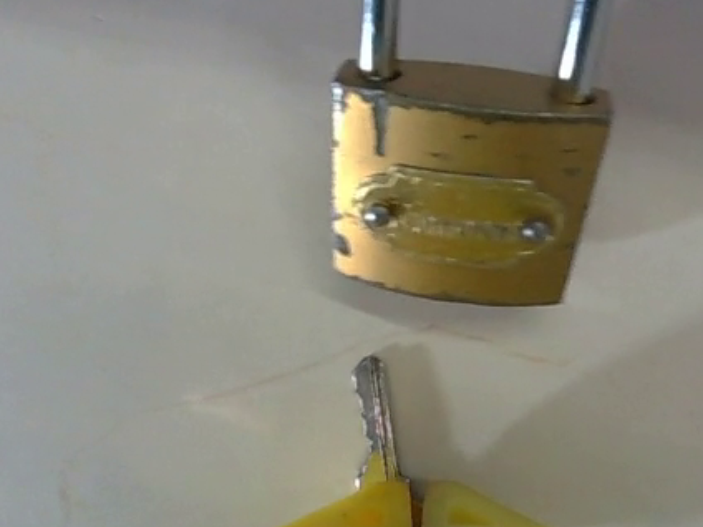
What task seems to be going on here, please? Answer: Inserting a key into a padlock.
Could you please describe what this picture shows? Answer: A worn brass-coloured padlock with a silver shackle is above a pale surface, while yellow gripper fingers at the bottom edge hold a small silver key pointing toward it.
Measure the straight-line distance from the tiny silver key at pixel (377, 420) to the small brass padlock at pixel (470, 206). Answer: Estimated: 1.5 inches.
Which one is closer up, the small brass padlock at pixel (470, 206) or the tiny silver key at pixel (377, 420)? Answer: The closer one is the small brass padlock.
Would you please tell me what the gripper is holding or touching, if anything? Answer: The gripper is holding a small silver key.
